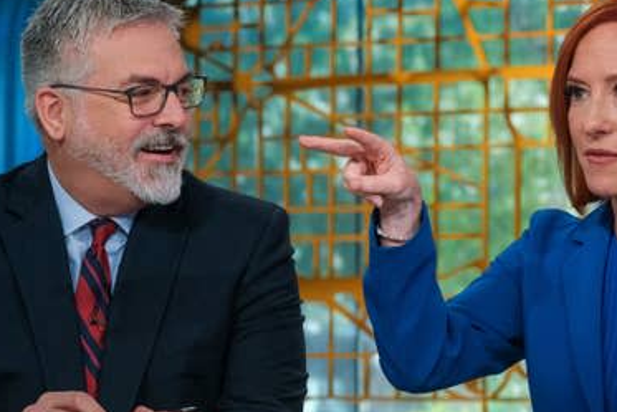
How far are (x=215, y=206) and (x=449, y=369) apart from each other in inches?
18.6

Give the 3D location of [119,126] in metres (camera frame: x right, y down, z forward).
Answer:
(-0.28, -0.12, 2.75)

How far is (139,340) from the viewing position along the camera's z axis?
100 inches

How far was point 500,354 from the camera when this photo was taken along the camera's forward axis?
2.56 m

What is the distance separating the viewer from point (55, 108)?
2853 millimetres

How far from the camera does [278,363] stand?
2.59 meters

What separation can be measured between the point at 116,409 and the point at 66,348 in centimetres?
11

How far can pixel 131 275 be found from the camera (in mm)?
2601

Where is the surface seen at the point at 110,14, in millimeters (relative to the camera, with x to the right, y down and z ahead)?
(-298, -288, 2781)

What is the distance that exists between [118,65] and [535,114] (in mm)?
2643

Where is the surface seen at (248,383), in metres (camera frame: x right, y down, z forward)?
(-0.08, 0.25, 2.56)

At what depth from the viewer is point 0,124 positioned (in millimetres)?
5392

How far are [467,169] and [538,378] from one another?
285 centimetres

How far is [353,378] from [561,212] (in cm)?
281

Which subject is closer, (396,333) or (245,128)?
(396,333)

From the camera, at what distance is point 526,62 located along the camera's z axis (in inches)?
208

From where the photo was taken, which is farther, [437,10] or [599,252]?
[437,10]

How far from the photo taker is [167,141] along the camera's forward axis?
2730 mm

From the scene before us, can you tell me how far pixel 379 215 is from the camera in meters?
2.35

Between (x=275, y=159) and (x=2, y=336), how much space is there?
9.76 feet

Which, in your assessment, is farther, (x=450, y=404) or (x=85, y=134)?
(x=450, y=404)
